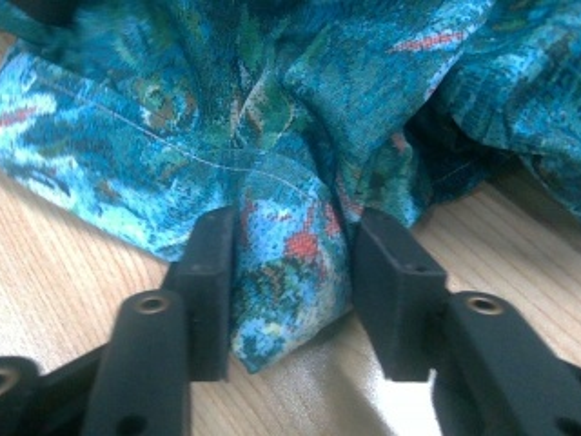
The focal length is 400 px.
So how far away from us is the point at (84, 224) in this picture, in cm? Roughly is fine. 12 centimetres
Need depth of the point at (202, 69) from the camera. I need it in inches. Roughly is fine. 5 inches
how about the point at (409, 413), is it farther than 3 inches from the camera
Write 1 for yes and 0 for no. 1
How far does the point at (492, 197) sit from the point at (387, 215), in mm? 57 millimetres
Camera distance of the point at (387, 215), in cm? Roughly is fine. 9 centimetres
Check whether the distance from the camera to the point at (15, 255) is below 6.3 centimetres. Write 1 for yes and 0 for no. 0
